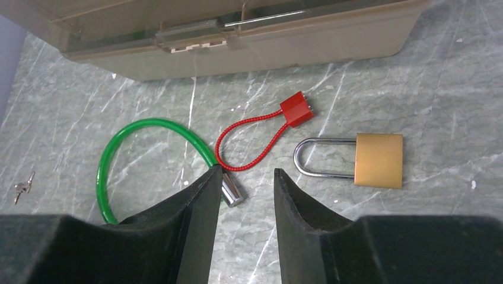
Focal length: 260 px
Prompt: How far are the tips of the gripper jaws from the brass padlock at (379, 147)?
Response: 7.1 inches

